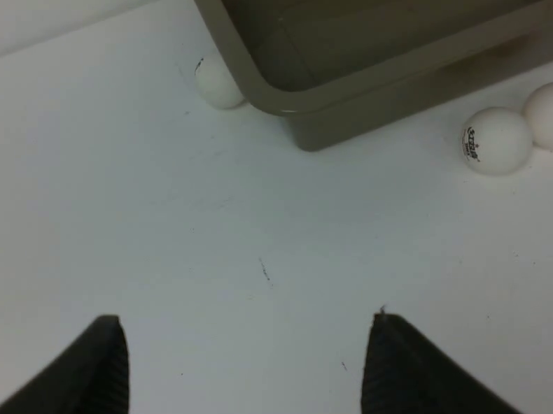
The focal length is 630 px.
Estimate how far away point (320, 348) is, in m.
0.354
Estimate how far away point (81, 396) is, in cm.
8.7
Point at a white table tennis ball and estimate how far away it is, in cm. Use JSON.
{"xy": [497, 137], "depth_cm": 36.7}
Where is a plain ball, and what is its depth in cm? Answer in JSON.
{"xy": [220, 91], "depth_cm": 43.2}
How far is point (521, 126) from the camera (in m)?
0.371
